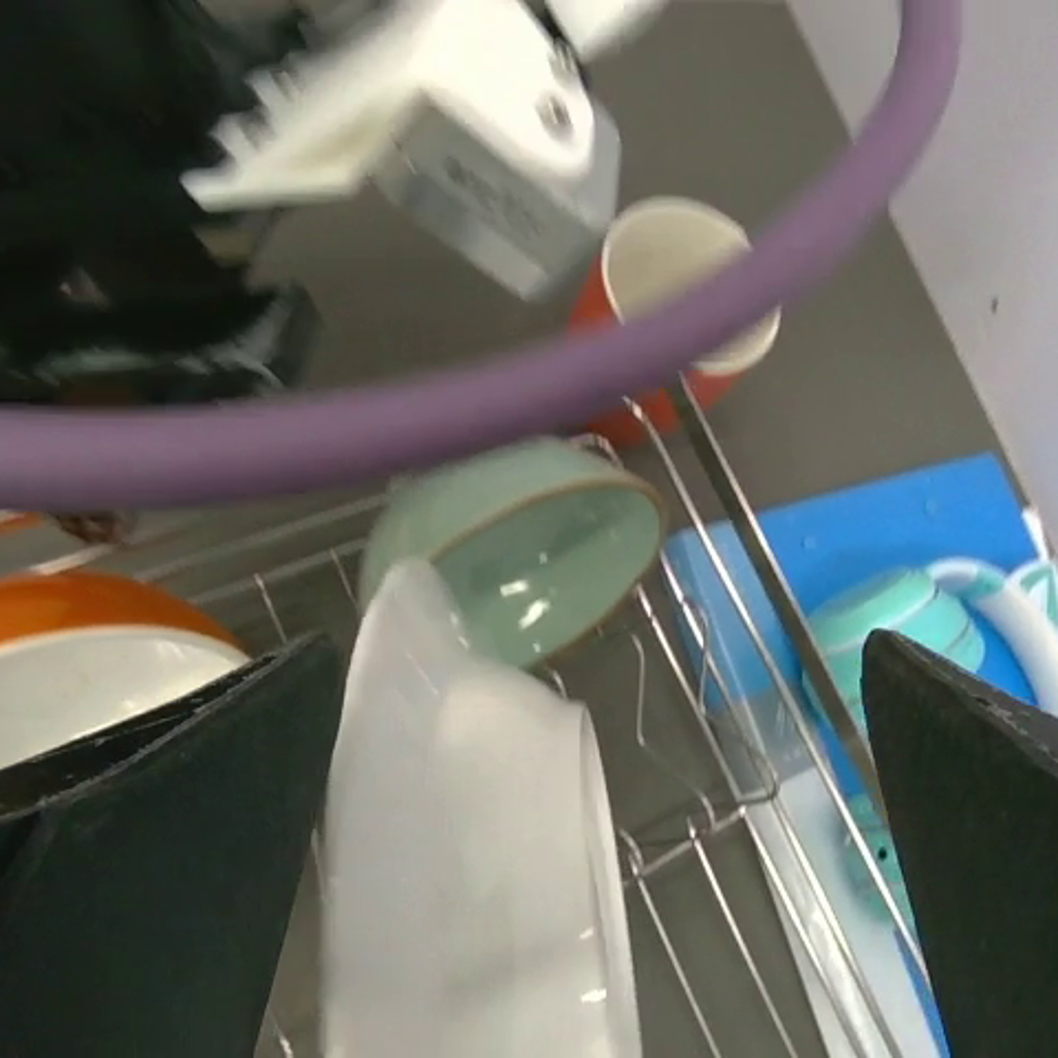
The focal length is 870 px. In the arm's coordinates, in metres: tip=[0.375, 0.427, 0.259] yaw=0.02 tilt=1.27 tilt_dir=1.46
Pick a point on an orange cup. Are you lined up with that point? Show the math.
Orange cup: at (664, 243)
Where the gripper would land if it went straight down: (393, 780)
Offset right in the picture ~ 0.084 m
Offset up in the picture ~ 0.227 m
Picture right, in the arm's axes = (cos(yaw), sin(yaw)) = (cos(0.02), sin(0.02)) = (1.000, 0.020)
Picture up, in the arm's axes = (-sin(yaw), cos(yaw)) = (-0.020, 1.000)
Move = offset right * picture right + offset up * picture up = 0.084 * (1.000, 0.020) + 0.227 * (-0.020, 1.000) = (0.079, 0.229) m
Goal = tip + move = (0.375, 0.427) + (0.079, 0.229) = (0.454, 0.656) m
Length of the move = sqrt(0.079**2 + 0.229**2) = 0.242 m
Lined up (within 0.02 m)? 0.242 >= 0.02, so no
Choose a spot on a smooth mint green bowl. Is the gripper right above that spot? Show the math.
Smooth mint green bowl: at (538, 530)
Where the gripper would land if it went straight down: (393, 780)
Offset right in the picture ~ 0.035 m
Offset up in the picture ~ 0.087 m
Picture right, in the arm's axes = (cos(yaw), sin(yaw)) = (cos(0.02), sin(0.02)) = (1.000, 0.020)
Picture up, in the arm's axes = (-sin(yaw), cos(yaw)) = (-0.020, 1.000)
Move = offset right * picture right + offset up * picture up = 0.035 * (1.000, 0.020) + 0.087 * (-0.020, 1.000) = (0.033, 0.088) m
Goal = tip + move = (0.375, 0.427) + (0.033, 0.088) = (0.408, 0.515) m
Length of the move = sqrt(0.033**2 + 0.088**2) = 0.094 m
Lined up (within 0.02 m)? 0.094 >= 0.02, so no
